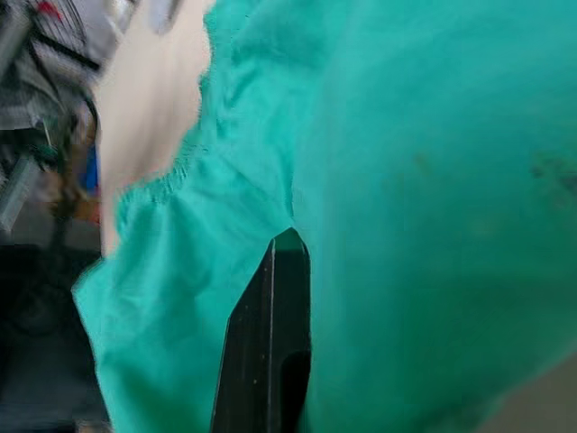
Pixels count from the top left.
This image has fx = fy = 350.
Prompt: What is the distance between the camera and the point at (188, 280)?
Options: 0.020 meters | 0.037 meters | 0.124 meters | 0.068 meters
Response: 0.124 meters

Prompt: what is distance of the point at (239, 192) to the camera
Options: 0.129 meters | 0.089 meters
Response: 0.129 meters

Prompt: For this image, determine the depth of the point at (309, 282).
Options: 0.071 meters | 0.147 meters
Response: 0.071 meters

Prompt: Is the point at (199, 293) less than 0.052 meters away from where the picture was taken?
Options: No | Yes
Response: No

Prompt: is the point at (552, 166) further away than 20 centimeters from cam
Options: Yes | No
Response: No

